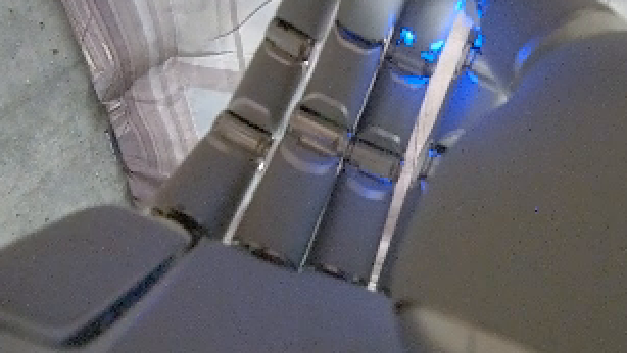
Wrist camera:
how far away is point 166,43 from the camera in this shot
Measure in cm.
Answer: Point 166,43 appears at a camera distance of 55.2 centimeters.
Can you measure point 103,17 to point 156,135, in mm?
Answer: Between point 103,17 and point 156,135, the distance is 151 millimeters.
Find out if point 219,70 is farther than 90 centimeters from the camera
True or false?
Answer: False
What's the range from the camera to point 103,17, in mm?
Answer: Point 103,17 sits 556 millimeters from the camera.
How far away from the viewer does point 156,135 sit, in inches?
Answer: Point 156,135 lies at roughly 25.3 inches from the camera.
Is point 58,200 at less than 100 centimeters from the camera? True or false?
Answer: True
